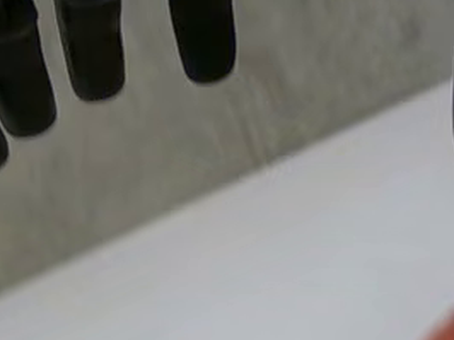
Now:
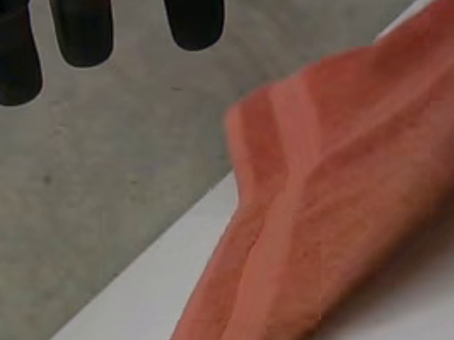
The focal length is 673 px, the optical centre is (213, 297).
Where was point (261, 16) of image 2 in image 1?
[261, 86]
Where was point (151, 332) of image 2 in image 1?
[98, 312]
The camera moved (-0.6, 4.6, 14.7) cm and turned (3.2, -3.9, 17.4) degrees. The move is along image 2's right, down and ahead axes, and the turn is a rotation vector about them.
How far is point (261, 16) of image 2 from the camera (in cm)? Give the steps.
Match in image 1: (261, 86)
Lens distortion: small
Without the rotation = (261, 86) rotated by (-3.2, 3.9, -17.4) degrees = (246, 114)
Parallax in y = 114 - 16 = 98 px
Pixels from centre = 114 - 297 = -183 px
Depth = (focal length * move down - pixels from centre * move ahead) / parallax = (673 * 4.6 - (-183) * 14.7) / 98 = (3095.8 - (-2690.1)) / 98 = 5785.9 / 98 = 59.0 cm
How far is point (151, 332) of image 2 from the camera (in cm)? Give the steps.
Match in image 1: (98, 312)
Lens distortion: small
Without the rotation = (98, 312) rotated by (-3.2, 3.9, -17.4) degrees = (159, 376)
Parallax in y = 376 - 332 = 44 px
Pixels from centre = 376 - 297 = 79 px
Depth = (focal length * move down - pixels from centre * move ahead) / parallax = (673 * 4.6 - 79 * 14.7) / 44 = (3095.8 - 1161.3) / 44 = 1934.5 / 44 = 44.0 cm
